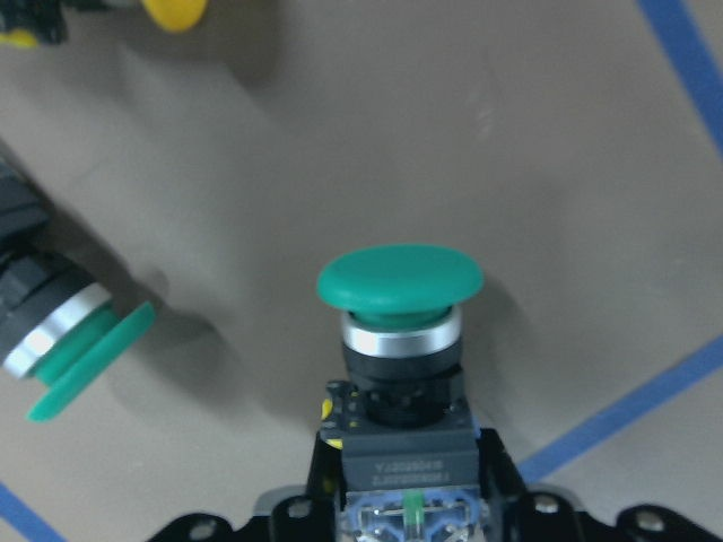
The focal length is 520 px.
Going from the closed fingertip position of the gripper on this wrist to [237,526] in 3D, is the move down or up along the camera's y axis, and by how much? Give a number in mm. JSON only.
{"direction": "down", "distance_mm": 24}

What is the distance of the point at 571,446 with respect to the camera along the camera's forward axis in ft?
0.541

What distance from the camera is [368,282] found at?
0.395 ft

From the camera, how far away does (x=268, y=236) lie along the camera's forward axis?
144 mm

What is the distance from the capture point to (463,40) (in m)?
0.132

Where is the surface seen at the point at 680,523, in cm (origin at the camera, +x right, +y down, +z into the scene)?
(6.2, 4.9, 10.2)

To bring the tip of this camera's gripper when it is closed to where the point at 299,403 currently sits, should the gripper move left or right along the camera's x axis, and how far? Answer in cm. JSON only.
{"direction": "left", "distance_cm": 3.2}

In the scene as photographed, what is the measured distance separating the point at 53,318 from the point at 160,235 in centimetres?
3.8

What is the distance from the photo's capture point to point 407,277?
12.1cm

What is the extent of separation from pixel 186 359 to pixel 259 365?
0.83 inches

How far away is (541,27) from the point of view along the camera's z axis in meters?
0.131

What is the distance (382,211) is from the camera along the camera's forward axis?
0.469 ft

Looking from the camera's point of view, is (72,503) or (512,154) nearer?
(512,154)

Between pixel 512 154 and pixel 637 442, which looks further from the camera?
pixel 637 442

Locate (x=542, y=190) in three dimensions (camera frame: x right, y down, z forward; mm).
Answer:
(49, -23, 143)

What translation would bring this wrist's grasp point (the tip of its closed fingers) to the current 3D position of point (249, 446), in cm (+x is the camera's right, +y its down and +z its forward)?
(-4.8, -0.4, 0.1)

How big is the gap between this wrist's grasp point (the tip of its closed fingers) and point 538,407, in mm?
44

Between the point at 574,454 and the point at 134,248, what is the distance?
146mm

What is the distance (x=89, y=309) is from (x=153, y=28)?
0.231 ft

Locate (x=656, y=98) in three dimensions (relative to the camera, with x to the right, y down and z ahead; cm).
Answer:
(7.7, -4.6, 13.7)

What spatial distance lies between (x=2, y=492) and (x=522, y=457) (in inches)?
6.43

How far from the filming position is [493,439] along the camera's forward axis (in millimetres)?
146

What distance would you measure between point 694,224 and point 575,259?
0.034 metres

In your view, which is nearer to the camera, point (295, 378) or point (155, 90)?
point (155, 90)

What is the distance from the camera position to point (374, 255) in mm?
134
